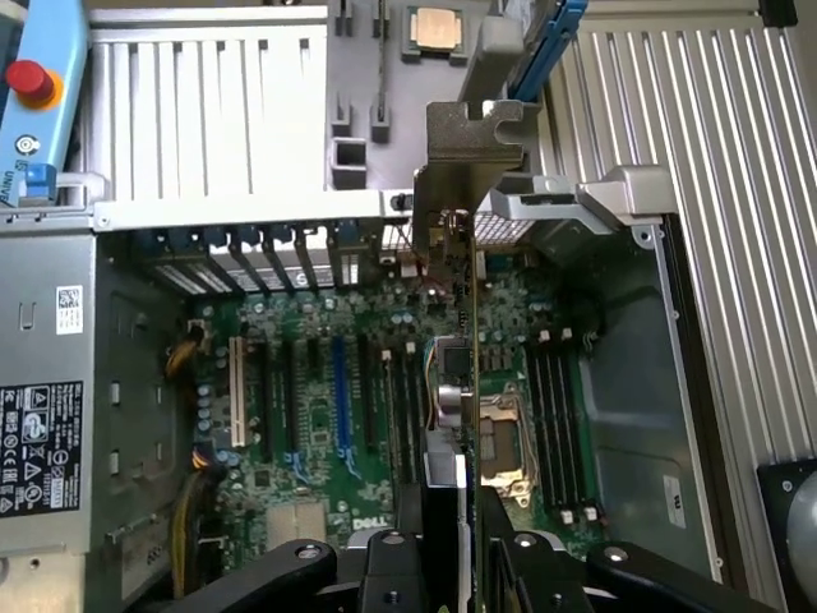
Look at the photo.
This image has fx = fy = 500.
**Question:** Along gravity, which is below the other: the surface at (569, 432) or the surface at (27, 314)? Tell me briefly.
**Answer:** It's the surface at (569, 432).

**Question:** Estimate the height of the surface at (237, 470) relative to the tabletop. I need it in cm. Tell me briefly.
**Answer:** It's 2.6 cm up.

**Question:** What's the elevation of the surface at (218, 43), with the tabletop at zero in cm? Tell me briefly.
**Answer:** Its height is 0.0 cm.

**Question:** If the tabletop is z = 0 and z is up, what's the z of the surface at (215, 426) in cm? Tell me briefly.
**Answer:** It's 2.7 cm up.

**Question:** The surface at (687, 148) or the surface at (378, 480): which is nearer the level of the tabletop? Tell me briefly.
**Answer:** It's the surface at (687, 148).

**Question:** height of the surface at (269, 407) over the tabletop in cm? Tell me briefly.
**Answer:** Its height is 2.6 cm.

